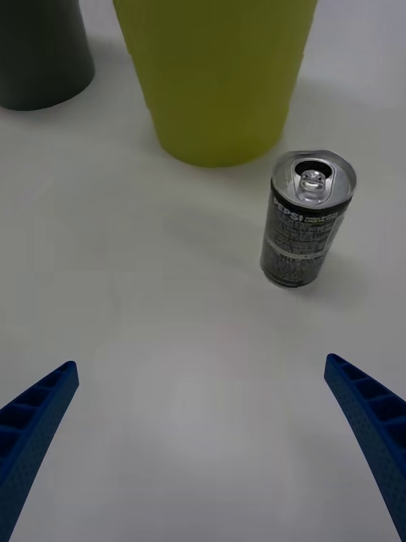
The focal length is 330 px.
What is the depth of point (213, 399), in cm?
23.1
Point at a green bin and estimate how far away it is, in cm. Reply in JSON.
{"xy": [215, 75], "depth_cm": 27.4}
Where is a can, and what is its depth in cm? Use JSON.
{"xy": [305, 224], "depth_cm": 21.0}
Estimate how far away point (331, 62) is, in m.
0.456
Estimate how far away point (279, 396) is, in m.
0.230
